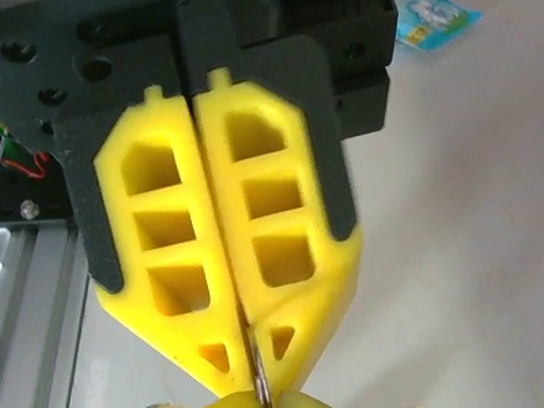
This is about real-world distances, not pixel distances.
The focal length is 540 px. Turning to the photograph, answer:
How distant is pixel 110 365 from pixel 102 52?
25.3 cm

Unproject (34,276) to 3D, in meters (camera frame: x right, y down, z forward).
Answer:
(-0.162, 0.050, 0.359)

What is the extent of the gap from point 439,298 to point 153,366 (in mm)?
187

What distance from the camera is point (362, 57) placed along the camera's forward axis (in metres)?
0.14

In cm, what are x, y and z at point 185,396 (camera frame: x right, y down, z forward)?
(-5.1, 11.3, 30.7)

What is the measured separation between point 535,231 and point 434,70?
183 mm

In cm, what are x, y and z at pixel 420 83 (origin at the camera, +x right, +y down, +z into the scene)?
(13.1, -10.5, 47.6)

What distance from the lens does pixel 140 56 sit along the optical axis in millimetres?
110

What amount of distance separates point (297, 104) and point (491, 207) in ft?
1.07

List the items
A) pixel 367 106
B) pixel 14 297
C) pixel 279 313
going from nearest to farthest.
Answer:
pixel 279 313
pixel 367 106
pixel 14 297

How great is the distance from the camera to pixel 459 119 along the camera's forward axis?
44.9cm

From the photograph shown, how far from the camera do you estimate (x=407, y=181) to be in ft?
1.33

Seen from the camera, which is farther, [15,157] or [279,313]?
[15,157]

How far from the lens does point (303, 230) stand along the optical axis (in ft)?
0.33

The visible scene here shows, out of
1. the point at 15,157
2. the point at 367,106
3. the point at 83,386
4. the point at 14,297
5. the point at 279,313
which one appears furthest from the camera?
the point at 15,157

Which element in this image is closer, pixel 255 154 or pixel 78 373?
pixel 255 154

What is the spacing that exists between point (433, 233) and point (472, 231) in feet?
0.09

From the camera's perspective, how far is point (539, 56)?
49.9 cm

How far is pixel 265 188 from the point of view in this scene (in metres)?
0.10

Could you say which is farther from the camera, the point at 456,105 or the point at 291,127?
the point at 456,105

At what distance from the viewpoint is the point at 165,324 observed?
99 mm

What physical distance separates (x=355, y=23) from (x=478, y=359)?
254 millimetres

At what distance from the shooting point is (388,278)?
35.5 cm
